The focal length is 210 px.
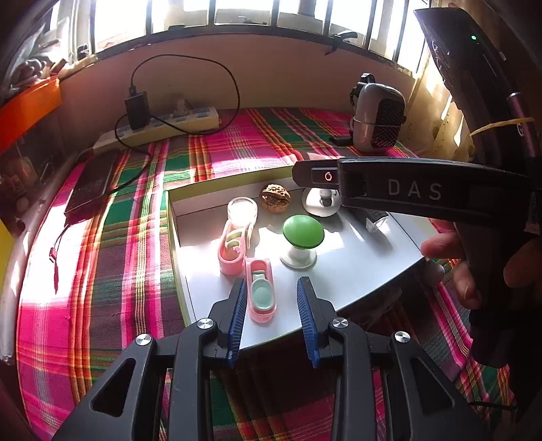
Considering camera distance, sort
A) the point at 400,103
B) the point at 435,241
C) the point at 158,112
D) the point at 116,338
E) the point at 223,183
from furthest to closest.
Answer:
the point at 158,112
the point at 400,103
the point at 223,183
the point at 116,338
the point at 435,241

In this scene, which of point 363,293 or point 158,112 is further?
point 158,112

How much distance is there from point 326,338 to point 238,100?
1.671 feet

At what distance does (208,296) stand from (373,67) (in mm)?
689

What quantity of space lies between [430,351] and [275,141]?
0.356 m

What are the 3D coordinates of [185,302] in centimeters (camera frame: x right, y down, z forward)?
(-5.5, 4.6, 12.0)

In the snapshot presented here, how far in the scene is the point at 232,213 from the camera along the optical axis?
0.181 metres

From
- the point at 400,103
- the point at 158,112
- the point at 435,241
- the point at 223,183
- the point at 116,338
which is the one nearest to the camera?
the point at 435,241

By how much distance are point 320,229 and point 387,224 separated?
0.371ft

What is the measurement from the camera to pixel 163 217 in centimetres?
19.7

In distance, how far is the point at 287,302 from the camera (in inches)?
5.98

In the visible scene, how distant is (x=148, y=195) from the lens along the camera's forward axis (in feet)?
0.713

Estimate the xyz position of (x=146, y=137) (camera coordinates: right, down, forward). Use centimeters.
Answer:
(-22.5, -16.7, 30.1)

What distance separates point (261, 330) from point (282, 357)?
0.025 m

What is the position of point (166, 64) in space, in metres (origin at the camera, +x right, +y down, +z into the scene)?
(-0.223, -0.351, 0.296)

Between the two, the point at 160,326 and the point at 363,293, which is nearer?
the point at 160,326

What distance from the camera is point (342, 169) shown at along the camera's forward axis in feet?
0.254

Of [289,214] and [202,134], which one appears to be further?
[202,134]

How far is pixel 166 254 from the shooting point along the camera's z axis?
0.170 meters

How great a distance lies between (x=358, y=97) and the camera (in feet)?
0.916

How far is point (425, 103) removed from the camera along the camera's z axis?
48.6cm

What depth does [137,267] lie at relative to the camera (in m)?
0.158

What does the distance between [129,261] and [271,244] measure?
13.6 cm
